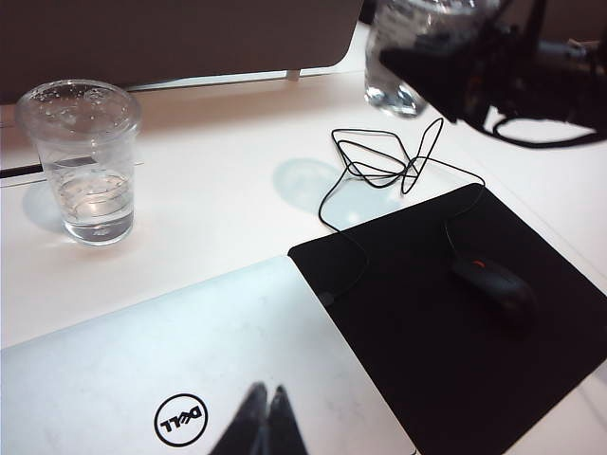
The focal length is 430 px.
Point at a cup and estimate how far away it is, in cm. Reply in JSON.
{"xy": [81, 123], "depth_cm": 35.7}
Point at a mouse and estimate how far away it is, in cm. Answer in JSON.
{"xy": [510, 296], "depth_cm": 49.2}
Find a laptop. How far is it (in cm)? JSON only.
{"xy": [150, 378], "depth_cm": 35.6}
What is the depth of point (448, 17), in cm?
31.9
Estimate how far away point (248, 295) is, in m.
0.429
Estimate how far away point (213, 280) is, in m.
0.432
